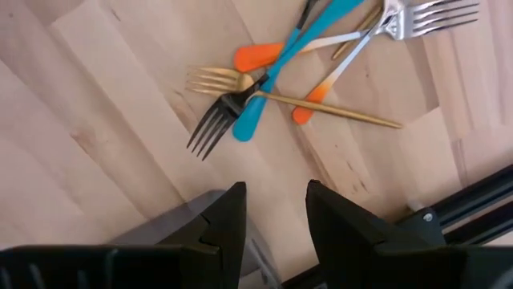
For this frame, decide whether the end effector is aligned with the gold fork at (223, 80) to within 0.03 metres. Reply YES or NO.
NO

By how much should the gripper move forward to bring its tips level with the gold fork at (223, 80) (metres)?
0.142 metres ahead.

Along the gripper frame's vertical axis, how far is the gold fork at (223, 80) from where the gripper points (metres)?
Move 0.029 metres up.

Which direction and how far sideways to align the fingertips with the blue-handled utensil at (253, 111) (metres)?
It's 0.012 metres left.

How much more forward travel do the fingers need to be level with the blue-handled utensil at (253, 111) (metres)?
About 0.142 metres, forward only.

